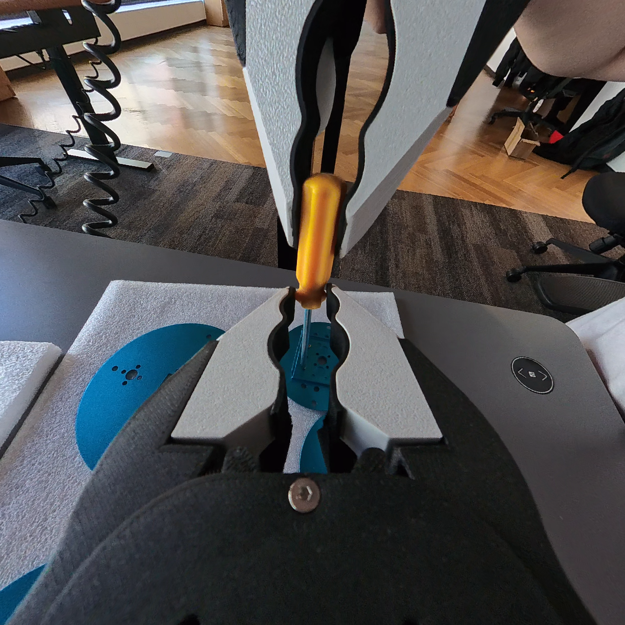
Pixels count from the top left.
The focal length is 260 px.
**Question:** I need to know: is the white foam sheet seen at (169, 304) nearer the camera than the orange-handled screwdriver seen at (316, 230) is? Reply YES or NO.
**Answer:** NO

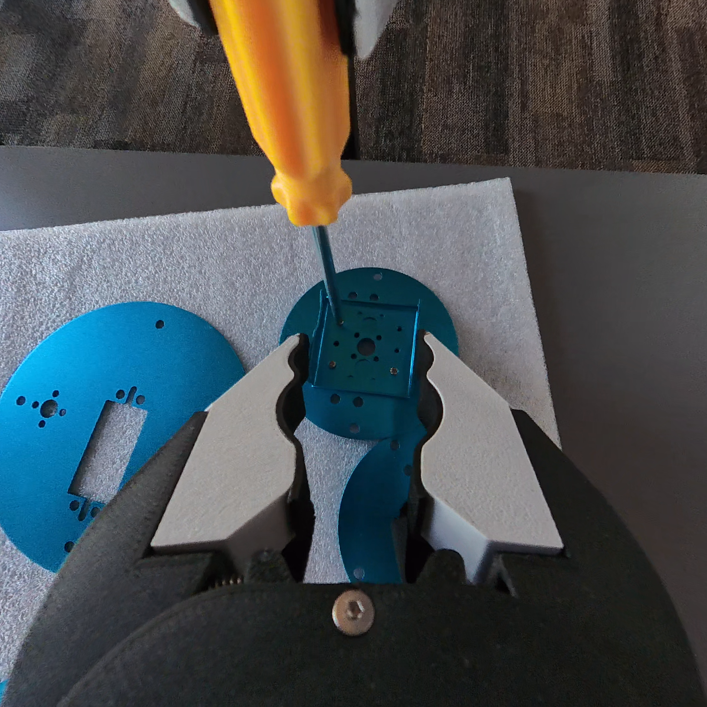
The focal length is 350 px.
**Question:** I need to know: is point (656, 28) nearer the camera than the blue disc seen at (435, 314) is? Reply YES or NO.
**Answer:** NO

